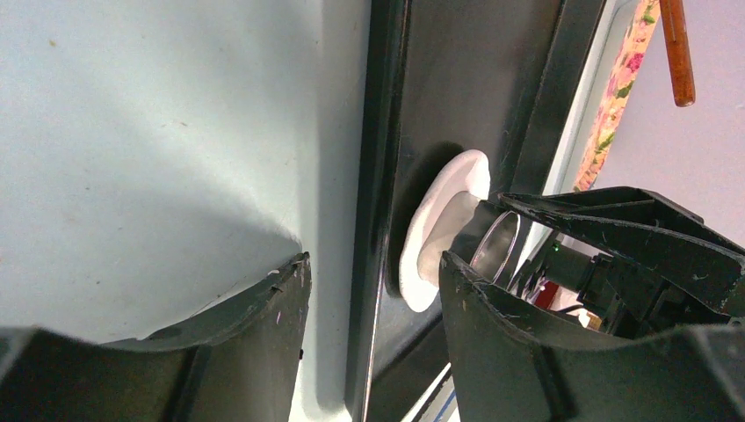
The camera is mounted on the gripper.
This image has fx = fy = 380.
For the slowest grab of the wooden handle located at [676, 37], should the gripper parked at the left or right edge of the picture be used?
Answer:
Left.
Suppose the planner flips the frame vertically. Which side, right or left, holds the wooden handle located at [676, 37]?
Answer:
Right.
